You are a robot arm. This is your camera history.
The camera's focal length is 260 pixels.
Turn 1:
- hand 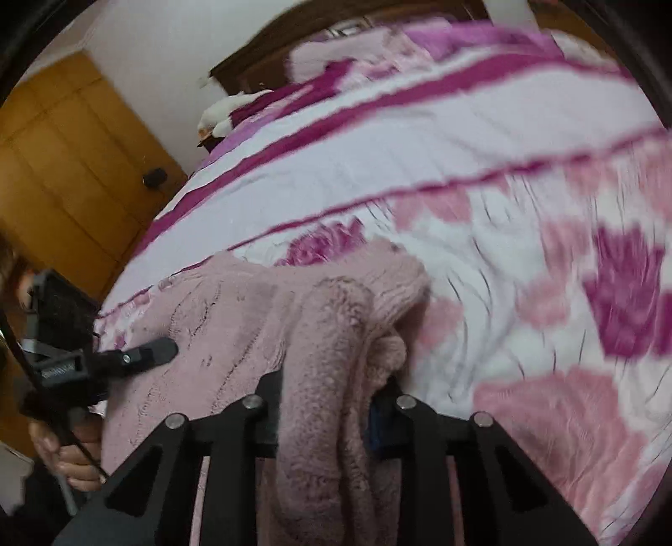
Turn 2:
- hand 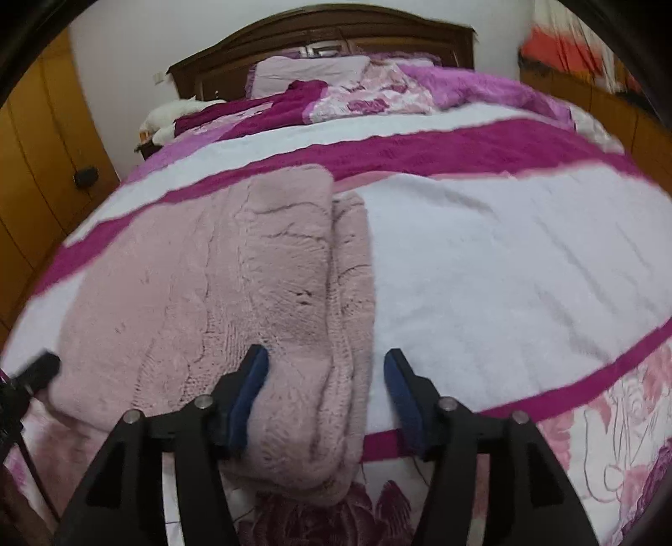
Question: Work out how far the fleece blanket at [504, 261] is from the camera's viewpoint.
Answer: about 134 mm

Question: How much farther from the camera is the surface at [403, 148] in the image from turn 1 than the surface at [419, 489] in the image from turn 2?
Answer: 155 mm

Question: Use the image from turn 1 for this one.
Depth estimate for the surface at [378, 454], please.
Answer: about 66 mm

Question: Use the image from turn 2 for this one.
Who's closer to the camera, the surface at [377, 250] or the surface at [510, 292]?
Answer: the surface at [510, 292]

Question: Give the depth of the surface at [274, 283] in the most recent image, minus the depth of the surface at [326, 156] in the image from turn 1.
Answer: -185 mm

